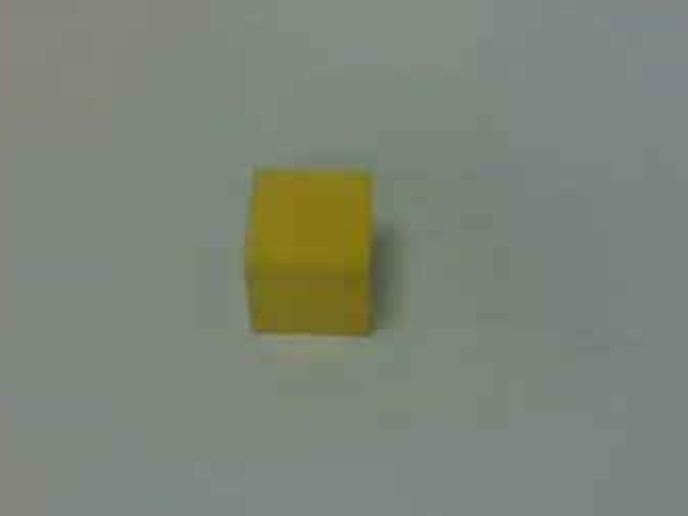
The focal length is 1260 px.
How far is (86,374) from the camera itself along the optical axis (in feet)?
1.329

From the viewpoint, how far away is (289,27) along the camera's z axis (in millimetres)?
510

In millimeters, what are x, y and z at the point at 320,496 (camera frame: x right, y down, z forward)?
(-7, 71, 376)

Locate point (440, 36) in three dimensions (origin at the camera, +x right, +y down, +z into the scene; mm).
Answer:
(39, -89, 507)

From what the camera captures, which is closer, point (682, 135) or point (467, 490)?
point (467, 490)

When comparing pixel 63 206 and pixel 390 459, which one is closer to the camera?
pixel 390 459

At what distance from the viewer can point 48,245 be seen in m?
0.439

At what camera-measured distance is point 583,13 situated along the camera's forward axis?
51.5 centimetres

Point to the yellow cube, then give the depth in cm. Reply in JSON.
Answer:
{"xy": [311, 247], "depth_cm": 39.0}

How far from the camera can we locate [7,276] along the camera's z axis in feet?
1.413

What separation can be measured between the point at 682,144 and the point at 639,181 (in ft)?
0.087

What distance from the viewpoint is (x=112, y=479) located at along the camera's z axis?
0.381 meters

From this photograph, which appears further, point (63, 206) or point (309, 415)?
point (63, 206)

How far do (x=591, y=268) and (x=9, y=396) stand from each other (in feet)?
0.645

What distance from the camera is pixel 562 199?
0.451 m

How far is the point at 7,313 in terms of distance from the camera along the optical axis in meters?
0.421

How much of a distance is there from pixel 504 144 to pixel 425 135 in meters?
0.029

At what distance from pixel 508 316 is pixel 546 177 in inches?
2.58
